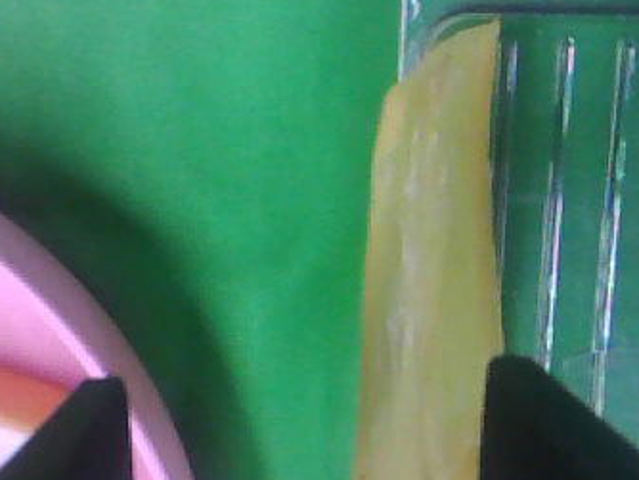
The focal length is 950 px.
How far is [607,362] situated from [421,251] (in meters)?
0.08

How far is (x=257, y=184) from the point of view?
205 millimetres

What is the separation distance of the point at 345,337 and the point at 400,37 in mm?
67

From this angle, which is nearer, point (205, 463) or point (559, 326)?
point (559, 326)

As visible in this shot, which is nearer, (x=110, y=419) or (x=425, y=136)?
(x=110, y=419)

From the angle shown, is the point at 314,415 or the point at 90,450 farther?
the point at 314,415

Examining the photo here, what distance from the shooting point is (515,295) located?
20.3 centimetres

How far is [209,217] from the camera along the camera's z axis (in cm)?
20.9

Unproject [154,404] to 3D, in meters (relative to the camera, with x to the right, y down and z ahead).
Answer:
(-0.034, 0.034, 0.198)

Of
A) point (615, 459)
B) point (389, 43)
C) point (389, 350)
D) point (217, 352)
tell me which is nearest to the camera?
point (615, 459)

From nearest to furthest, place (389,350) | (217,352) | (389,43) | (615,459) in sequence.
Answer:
(615,459)
(389,350)
(389,43)
(217,352)

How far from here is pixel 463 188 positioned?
164mm

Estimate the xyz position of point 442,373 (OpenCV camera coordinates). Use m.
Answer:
(0.021, 0.023, 0.167)

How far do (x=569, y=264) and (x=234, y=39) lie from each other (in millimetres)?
84

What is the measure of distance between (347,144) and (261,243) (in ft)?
0.10

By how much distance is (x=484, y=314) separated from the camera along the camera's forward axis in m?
0.19

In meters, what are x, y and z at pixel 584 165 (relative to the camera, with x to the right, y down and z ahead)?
(0.053, -0.015, 0.194)

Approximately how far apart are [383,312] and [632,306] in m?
0.09

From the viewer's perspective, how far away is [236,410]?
22.1cm

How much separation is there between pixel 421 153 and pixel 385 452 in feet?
0.14

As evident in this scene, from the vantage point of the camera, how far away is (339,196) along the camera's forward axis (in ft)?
0.67

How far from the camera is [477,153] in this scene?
0.569 ft

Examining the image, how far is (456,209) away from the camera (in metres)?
0.16
